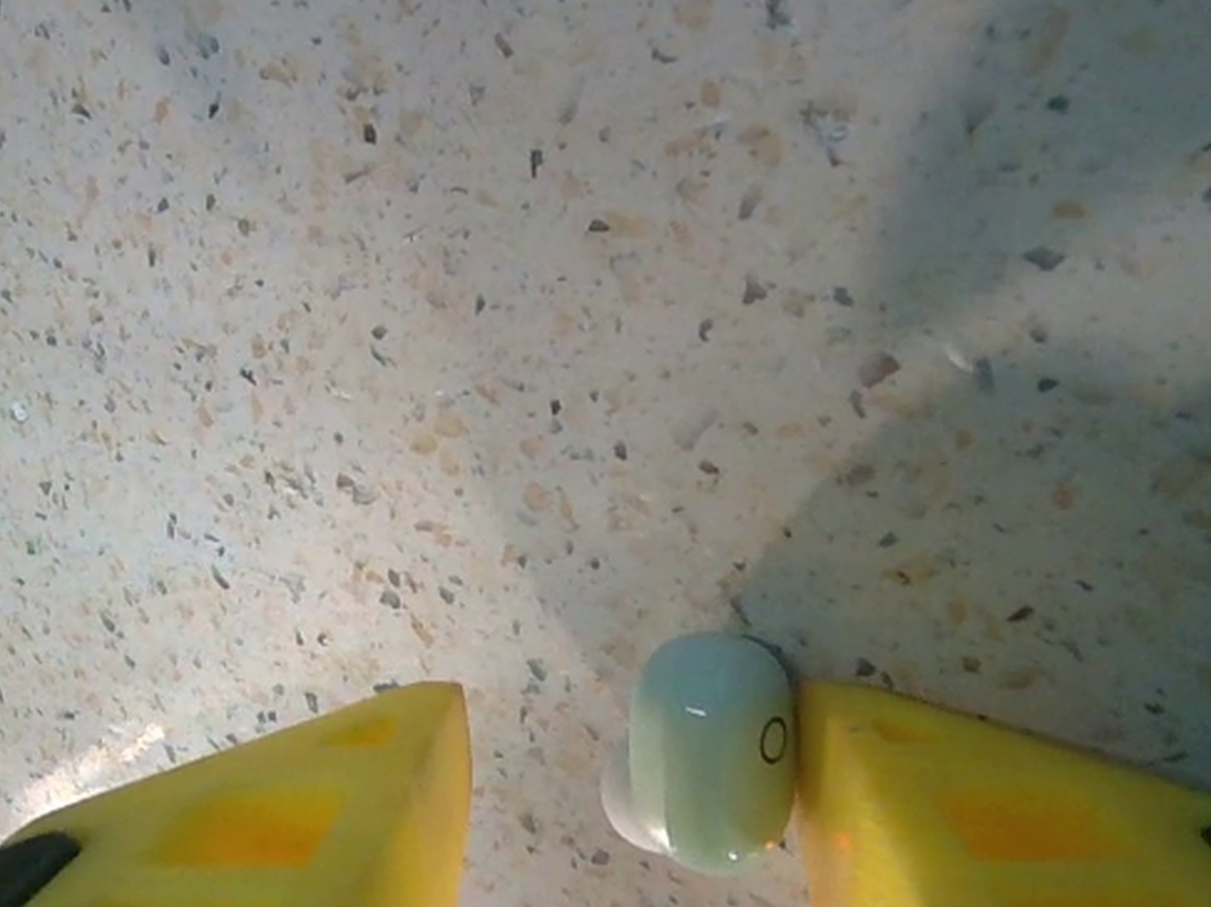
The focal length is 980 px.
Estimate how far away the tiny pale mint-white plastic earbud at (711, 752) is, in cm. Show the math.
True size ≈ 2.2 cm
Edges: (672, 858), (754, 642)
Apparent size = √((754 - 672)² + (858 - 642)²) = 231 px
Distance from the camera = focal length × true size / apparent size = 980 × 2.2 / 231 = 9.3 cm
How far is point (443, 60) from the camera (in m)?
0.096
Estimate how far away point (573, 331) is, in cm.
9.7
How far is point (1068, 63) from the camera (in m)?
0.067
